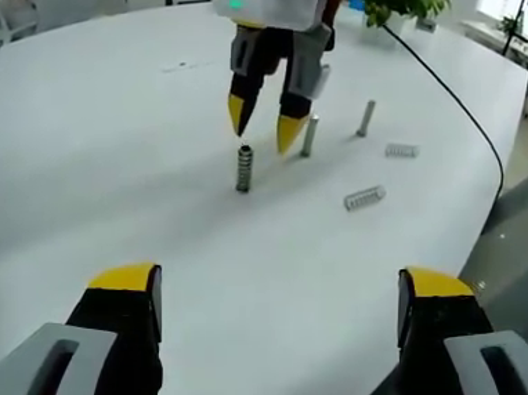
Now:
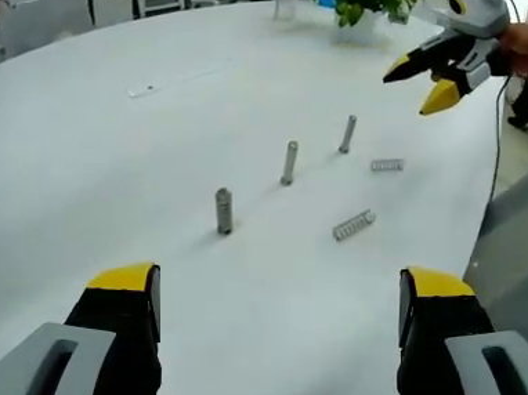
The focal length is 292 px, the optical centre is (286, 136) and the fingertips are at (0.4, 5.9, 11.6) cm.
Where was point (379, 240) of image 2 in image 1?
[388, 215]
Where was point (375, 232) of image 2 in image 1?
[384, 208]
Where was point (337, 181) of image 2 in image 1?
[353, 159]
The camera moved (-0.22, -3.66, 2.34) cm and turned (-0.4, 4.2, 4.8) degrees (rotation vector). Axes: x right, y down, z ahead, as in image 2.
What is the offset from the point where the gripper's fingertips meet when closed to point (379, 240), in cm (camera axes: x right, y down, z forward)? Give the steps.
In image 1: (388, 215)
Lens distortion: too large to triangulate
Estimated depth ~ 29.5 cm
Right of the camera ~ 10.3 cm
Down from the camera ~ 11.4 cm
Offset = (right, down, depth) - fingertips = (10.3, 11.4, 29.5) - (0.4, 5.9, 11.6) = (9.9, 5.5, 17.9) cm
Would closing now pinch that exact spot? no
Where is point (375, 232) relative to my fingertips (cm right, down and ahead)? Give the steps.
In image 1: (384, 208)
Lens distortion: too large to triangulate
Estimated depth ~ 30.3 cm
Right of the camera ~ 10.0 cm
Down from the camera ~ 10.7 cm
Offset = (right, down, depth) - fingertips = (10.0, 10.7, 30.3) - (0.4, 5.9, 11.6) = (9.6, 4.8, 18.7) cm
Would closing now pinch that exact spot? no
